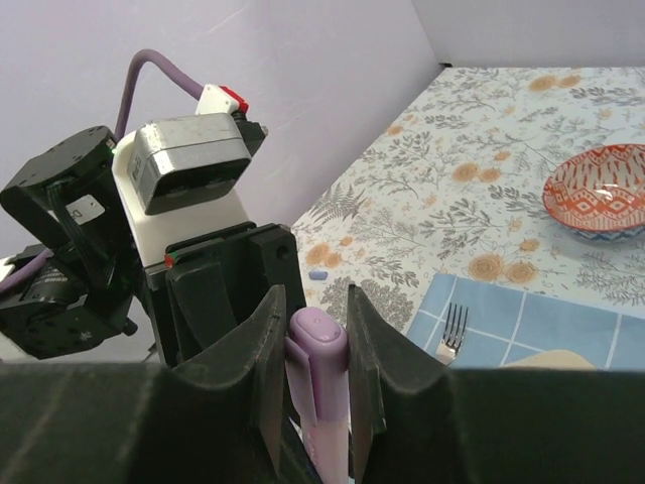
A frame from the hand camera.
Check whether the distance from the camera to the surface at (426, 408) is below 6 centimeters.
yes

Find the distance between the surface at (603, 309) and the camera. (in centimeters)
37.5

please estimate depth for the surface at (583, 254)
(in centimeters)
41.8

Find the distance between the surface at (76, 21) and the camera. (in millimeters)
520

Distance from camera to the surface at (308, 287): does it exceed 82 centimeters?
no

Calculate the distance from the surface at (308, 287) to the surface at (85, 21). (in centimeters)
48.1

